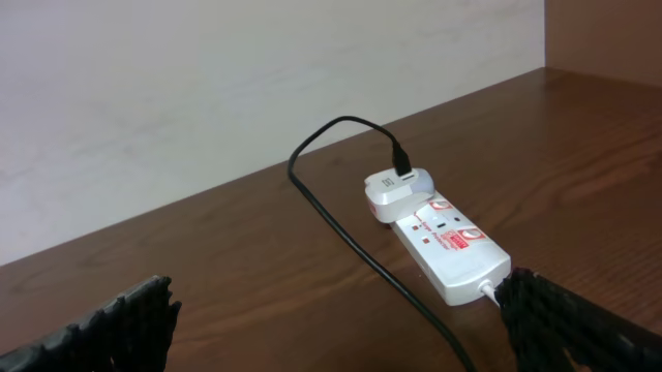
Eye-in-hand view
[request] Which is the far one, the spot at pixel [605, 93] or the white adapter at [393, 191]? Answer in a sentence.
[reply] It would be the spot at pixel [605, 93].
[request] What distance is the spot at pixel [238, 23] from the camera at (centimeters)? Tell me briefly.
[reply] 51.7 cm from the camera.
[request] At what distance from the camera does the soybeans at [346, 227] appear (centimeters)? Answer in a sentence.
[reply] I'd need a view that shows the soybeans, and this one doesn't.
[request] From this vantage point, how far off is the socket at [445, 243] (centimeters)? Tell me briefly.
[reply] 30.2 cm, roughly.
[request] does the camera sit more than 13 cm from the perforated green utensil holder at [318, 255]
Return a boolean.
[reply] There isn't a perforated green utensil holder in this view.
